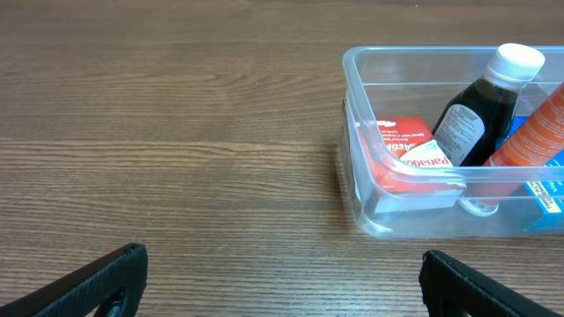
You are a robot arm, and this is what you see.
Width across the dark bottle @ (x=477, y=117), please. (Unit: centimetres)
Looks like 4.0 centimetres.
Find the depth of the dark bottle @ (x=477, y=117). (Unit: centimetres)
It's roughly 22.7 centimetres from the lens.
